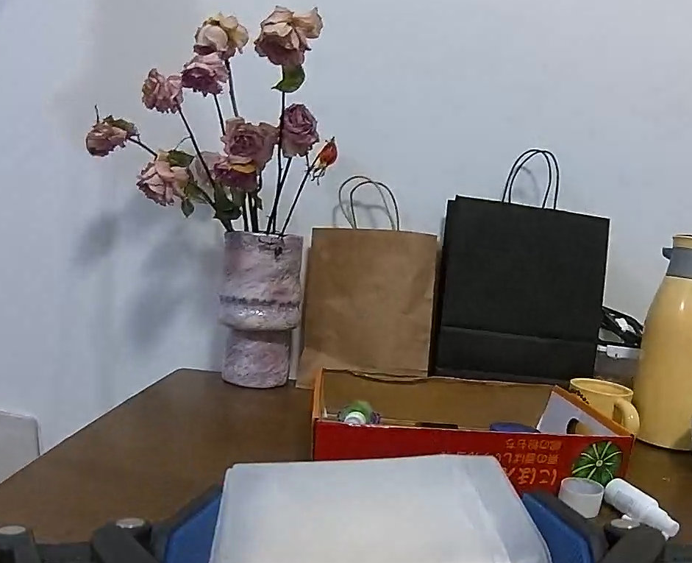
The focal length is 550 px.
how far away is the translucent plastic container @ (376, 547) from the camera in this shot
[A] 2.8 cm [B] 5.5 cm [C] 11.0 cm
[C] 11.0 cm
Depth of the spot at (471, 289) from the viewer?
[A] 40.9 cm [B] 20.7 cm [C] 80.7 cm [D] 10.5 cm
[C] 80.7 cm
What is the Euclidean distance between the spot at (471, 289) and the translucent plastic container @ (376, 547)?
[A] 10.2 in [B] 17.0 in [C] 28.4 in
[C] 28.4 in
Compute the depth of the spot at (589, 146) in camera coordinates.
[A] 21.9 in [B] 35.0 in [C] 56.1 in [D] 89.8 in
[B] 35.0 in
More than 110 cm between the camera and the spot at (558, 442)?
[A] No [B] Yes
[A] No
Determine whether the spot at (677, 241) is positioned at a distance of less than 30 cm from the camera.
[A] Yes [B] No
[B] No
